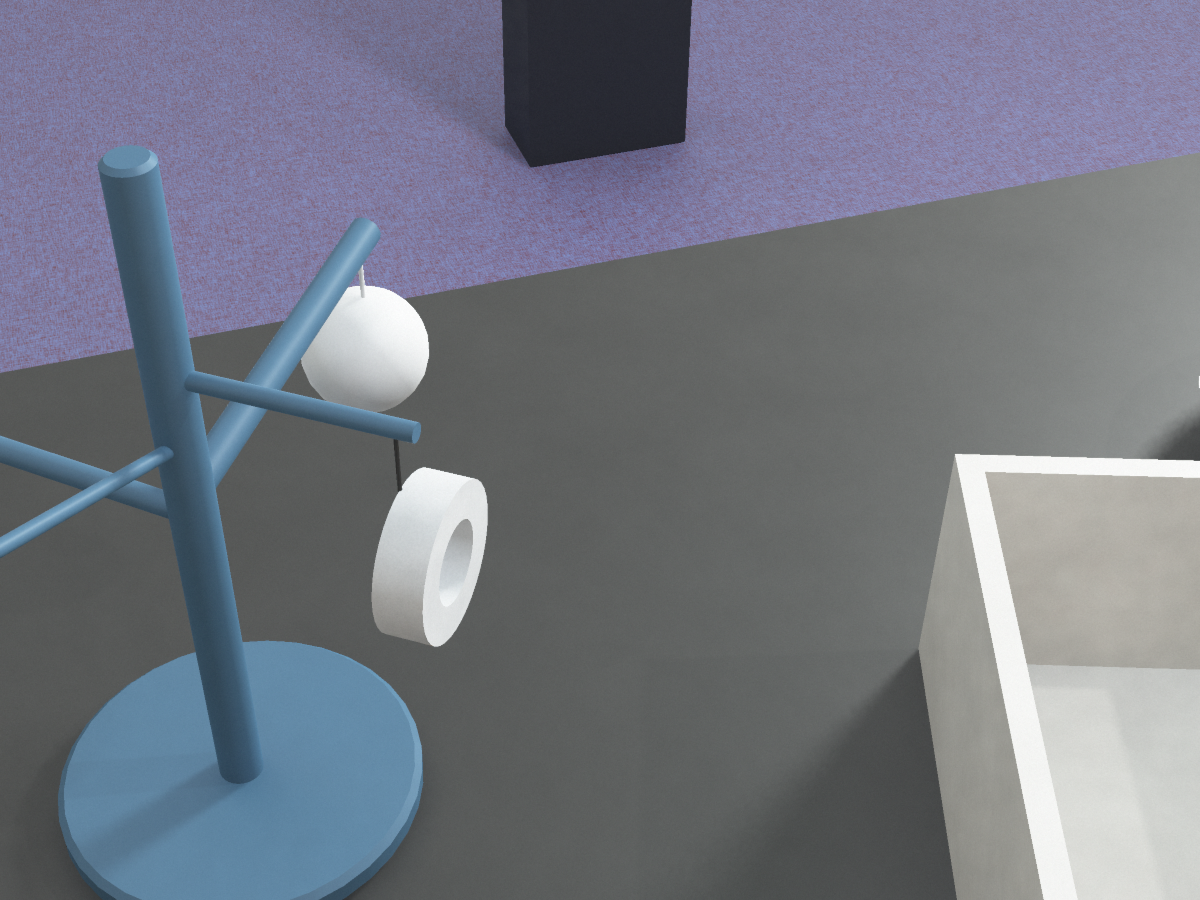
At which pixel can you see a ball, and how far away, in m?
(368, 351), 0.737 m

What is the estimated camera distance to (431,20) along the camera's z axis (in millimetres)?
3268

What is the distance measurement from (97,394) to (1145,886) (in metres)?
0.60

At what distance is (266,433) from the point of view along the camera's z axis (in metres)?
0.93

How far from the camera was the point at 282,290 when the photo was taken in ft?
8.45

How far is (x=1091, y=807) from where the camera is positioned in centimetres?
73.8

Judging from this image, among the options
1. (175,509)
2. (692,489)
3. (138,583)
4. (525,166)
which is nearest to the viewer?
(175,509)

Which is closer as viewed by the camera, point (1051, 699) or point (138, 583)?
point (1051, 699)

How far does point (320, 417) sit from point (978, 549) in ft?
0.90

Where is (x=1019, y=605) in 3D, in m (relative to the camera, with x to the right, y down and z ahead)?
(0.189, 0.070, 0.777)

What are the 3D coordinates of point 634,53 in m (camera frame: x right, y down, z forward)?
(0.056, -0.641, 2.784)

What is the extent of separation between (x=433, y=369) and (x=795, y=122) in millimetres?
2121

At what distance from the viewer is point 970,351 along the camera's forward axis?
99.3 centimetres

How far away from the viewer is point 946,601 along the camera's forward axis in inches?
29.36

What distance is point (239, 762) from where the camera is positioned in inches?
28.35

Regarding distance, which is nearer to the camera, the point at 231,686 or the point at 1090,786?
the point at 231,686

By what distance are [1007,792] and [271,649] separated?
343 mm

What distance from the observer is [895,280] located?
1.05 meters
